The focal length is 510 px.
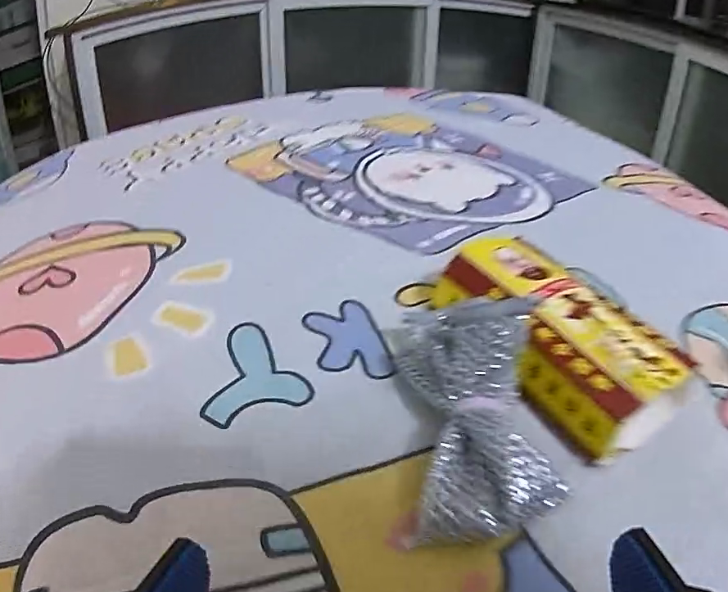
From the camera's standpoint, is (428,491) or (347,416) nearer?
(428,491)

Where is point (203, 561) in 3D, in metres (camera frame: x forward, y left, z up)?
(0.103, 0.039, -0.060)

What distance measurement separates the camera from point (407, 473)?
0.583ft

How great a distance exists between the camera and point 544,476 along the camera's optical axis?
0.152 meters

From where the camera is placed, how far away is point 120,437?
0.189 meters

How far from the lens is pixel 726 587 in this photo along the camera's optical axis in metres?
0.126

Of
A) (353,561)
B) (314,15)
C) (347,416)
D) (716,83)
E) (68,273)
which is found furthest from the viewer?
(314,15)

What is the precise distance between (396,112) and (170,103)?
0.865 meters

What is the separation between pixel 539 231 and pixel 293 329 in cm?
19.8

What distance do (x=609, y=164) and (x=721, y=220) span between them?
0.460 ft

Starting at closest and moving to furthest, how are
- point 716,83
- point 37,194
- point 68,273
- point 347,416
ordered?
point 347,416 → point 68,273 → point 37,194 → point 716,83

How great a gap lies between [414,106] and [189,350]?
19.35 inches

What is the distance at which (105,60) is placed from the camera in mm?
1038

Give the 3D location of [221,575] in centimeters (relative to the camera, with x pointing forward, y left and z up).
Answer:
(14.0, 4.8, -8.7)

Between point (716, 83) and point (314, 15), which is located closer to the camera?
point (716, 83)

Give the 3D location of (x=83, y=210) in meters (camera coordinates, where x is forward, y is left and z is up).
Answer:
(0.383, 0.239, 0.085)

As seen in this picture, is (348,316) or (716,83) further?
(716,83)

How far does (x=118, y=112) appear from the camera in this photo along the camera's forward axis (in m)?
1.134

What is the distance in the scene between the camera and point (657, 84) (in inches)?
44.81

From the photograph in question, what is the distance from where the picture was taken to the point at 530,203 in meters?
0.392

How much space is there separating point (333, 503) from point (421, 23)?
1.485 m

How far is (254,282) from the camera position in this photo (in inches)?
11.25

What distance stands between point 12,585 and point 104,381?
0.108 m
